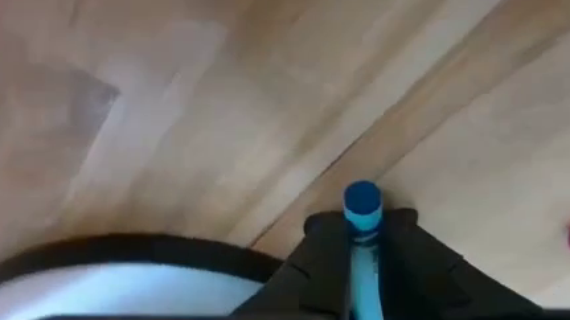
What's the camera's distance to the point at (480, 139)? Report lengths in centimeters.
In this image, the depth of the point at (480, 139) is roughly 7.4 cm.
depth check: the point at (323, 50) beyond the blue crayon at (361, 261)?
No.
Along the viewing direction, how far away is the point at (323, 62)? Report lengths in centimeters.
The picture puts the point at (323, 62) at a depth of 6.6 cm.
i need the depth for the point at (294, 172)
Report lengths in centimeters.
From the lens, the point at (294, 172) is about 8.2 cm away.
